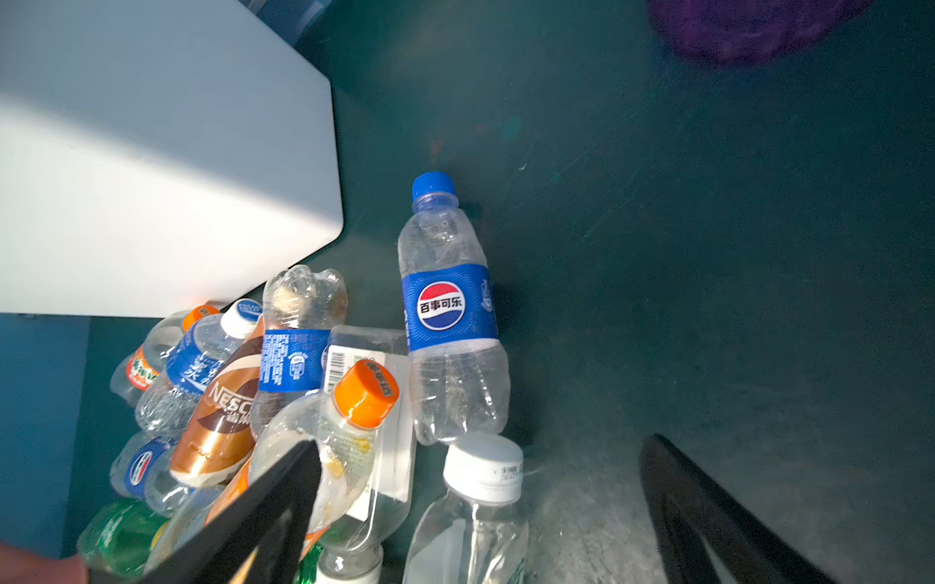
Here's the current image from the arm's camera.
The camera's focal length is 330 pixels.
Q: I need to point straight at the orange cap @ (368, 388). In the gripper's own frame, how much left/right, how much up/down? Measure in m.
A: Aligning the claw with the orange cap @ (368, 388) in the gripper's frame takes 0.050 m to the left and 0.037 m down.
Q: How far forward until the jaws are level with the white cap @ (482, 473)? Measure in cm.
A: 3.7 cm ahead.
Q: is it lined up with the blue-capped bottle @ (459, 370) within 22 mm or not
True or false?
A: false
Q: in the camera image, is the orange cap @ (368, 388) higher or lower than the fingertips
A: The orange cap @ (368, 388) is higher in the camera image.
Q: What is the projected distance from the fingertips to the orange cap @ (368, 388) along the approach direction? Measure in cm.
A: 6.4 cm in the pointing direction.
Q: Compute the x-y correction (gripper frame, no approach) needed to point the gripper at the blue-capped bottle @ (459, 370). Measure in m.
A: You'd move 0.004 m to the left and 0.033 m down.
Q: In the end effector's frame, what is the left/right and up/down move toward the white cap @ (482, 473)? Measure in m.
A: To center the white cap @ (482, 473) on the tool axis, the gripper moves 0.007 m to the right and 0.062 m down.
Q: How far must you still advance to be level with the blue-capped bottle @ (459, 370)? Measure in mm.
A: Roughly 70 mm ahead of the tips.
